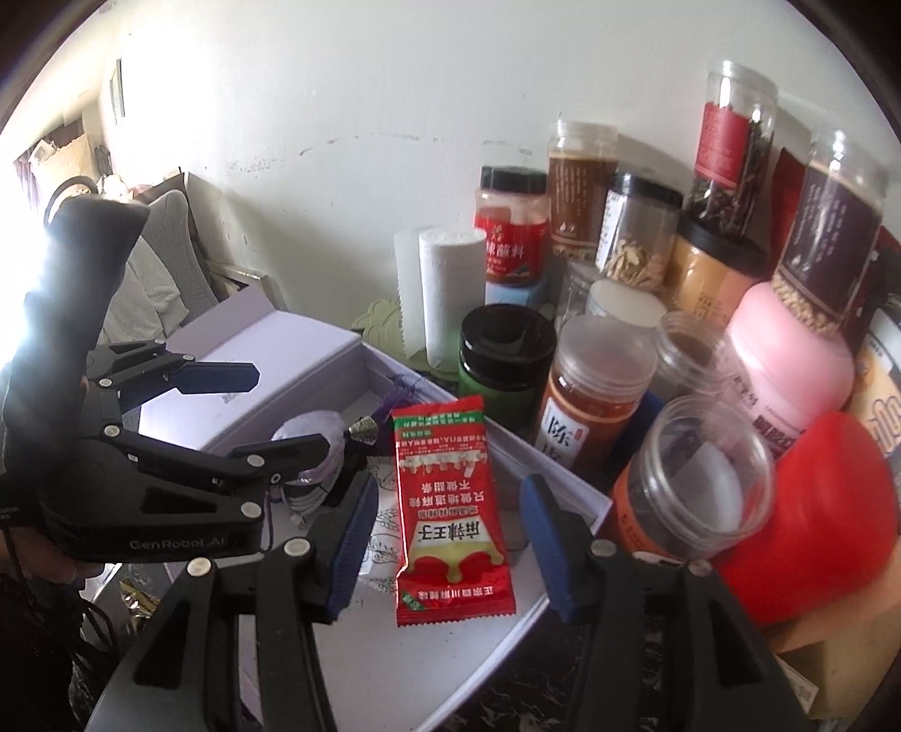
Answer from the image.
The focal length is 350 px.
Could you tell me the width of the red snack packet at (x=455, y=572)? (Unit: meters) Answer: 0.052 m.
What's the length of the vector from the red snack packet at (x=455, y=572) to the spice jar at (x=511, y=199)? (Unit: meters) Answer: 0.279 m.
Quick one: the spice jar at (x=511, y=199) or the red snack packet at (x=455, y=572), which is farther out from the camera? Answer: The spice jar.
